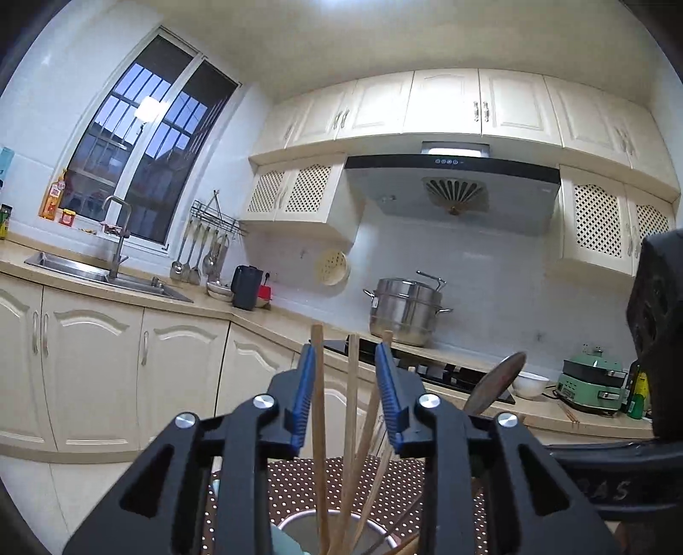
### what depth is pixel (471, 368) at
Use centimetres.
73.6cm.

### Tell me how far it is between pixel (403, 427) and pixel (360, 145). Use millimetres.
1377mm.

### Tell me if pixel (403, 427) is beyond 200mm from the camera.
No.

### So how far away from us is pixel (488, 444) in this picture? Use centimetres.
6.3cm.

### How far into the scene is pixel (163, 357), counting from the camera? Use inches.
32.6in.

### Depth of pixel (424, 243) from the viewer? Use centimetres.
134.0cm.

